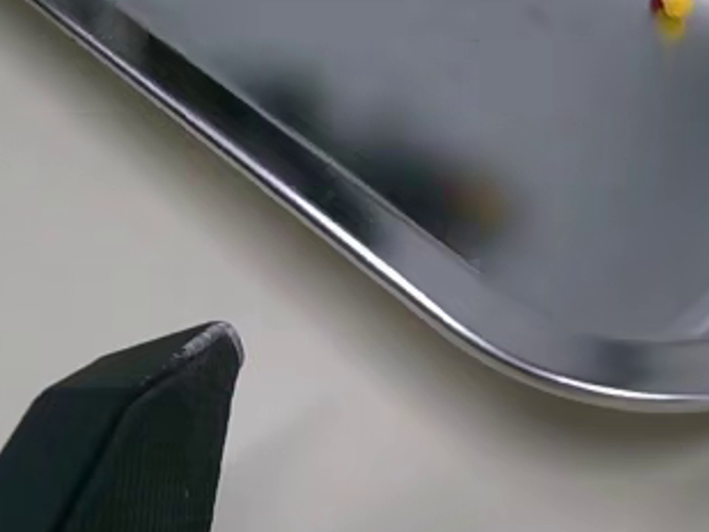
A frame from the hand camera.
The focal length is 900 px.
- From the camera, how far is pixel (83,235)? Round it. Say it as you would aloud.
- seven inches
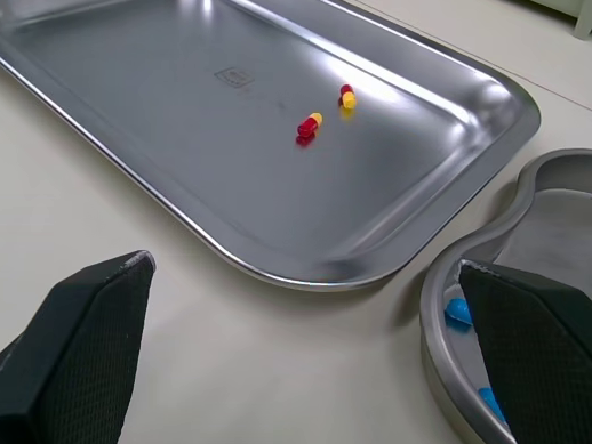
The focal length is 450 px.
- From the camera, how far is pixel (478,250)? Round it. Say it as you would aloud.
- seven inches
